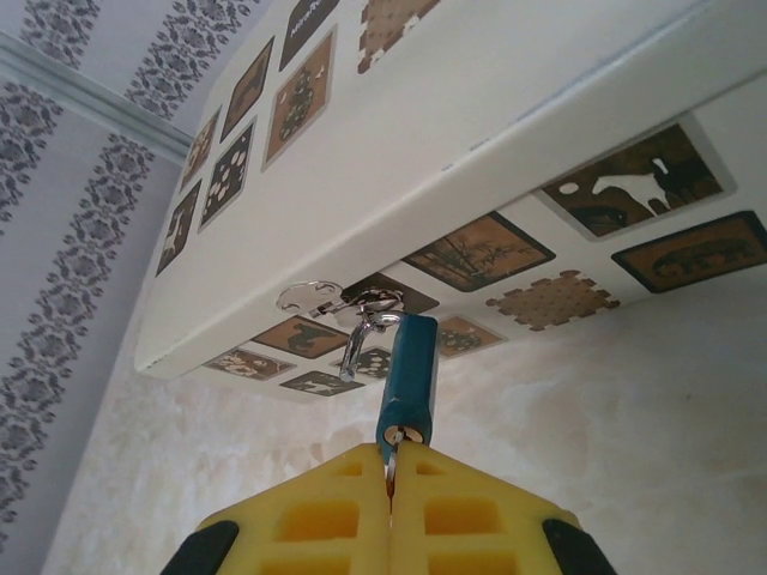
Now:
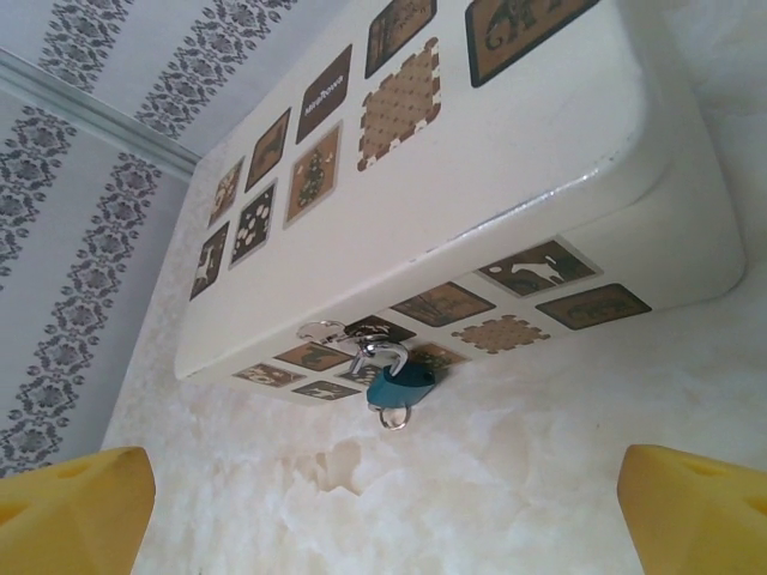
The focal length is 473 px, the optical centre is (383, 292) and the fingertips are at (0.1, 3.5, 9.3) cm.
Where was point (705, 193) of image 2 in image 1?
out of view
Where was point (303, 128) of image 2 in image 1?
[289, 51]
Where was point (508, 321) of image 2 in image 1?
[568, 281]
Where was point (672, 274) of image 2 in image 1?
out of view
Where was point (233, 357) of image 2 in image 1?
[199, 338]
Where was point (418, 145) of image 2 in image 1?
[448, 13]
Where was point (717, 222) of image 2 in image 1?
out of view
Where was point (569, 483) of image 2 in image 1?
[648, 476]
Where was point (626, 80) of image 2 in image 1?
out of view
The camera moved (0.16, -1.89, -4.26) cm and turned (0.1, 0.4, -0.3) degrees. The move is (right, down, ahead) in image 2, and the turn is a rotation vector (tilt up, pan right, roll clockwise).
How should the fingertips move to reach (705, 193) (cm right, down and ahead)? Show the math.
Match in image 1: out of view, so can't triangulate
Estimated depth ≈ 11.7 cm
Right of the camera = (x − centre x) × depth / focal length = (705 − 383) × 11.7 / 473 = 8.0 cm
Down from the camera = (y − centre y) × depth / focal length = (193 − 292) × 11.7 / 473 = -2.4 cm
From the fingertips = (right, down, depth) − fingertips = (8.0, -2.4, 11.7) − (0.1, 3.5, 9.3) = (7.9, -5.9, 2.4) cm
Between the fingers? no
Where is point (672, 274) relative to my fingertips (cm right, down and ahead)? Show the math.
Match in image 1: out of view, so can't triangulate
Estimated depth ≈ 13.6 cm
Right of the camera = (x − centre x) × depth / focal length = (672 − 383) × 13.6 / 473 = 8.3 cm
Down from the camera = (y − centre y) × depth / focal length = (274 − 292) × 13.6 / 473 = -0.5 cm
From the fingertips = (right, down, depth) − fingertips = (8.3, -0.5, 13.6) − (0.1, 3.5, 9.3) = (8.2, -4.0, 4.3) cm
Between the fingers? no
